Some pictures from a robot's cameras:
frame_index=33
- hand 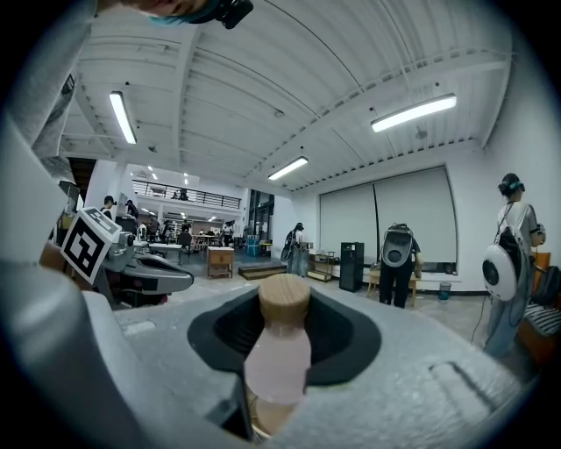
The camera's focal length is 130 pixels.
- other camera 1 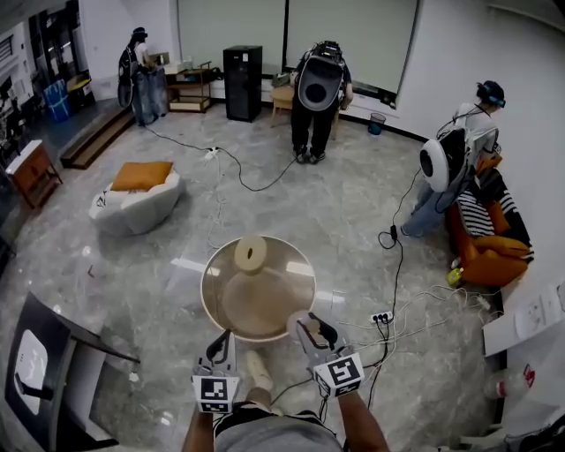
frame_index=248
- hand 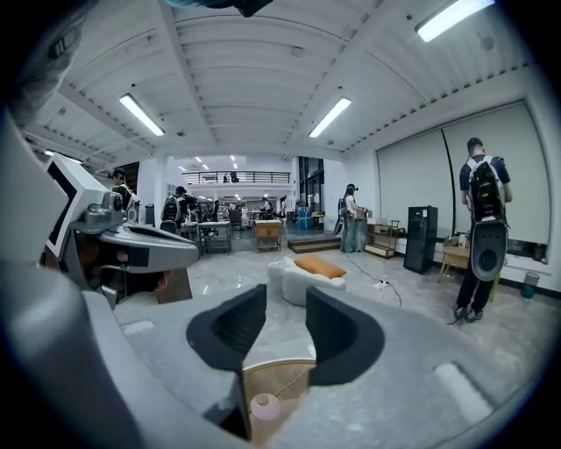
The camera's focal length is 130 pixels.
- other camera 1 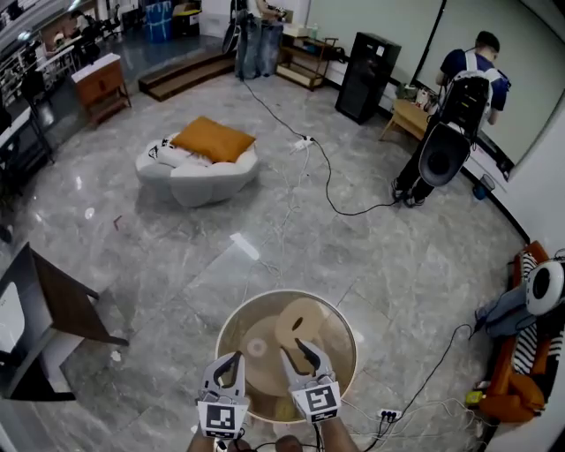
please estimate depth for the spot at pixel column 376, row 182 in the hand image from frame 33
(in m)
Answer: Maybe 2.95 m.
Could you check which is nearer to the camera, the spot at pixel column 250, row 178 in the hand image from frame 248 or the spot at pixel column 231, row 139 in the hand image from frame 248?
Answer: The closer one is the spot at pixel column 231, row 139 in the hand image from frame 248.
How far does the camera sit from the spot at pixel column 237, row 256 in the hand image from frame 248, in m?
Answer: Close to 2.99 m.
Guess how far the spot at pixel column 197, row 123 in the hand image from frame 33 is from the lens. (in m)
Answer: 1.69 m, roughly.
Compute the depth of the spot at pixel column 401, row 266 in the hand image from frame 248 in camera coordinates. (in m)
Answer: It's about 1.83 m away.
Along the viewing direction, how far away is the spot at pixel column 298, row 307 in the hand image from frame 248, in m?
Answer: It's about 1.22 m away.
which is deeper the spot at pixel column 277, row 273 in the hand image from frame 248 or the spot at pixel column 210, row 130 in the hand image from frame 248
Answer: It's the spot at pixel column 210, row 130 in the hand image from frame 248.
